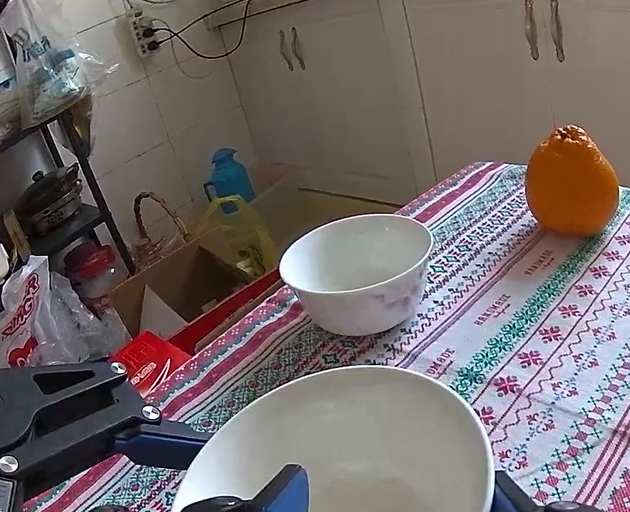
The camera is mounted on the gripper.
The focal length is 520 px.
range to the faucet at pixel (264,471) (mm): Faucet not found
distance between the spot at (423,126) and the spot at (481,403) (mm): 1206
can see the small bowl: Yes
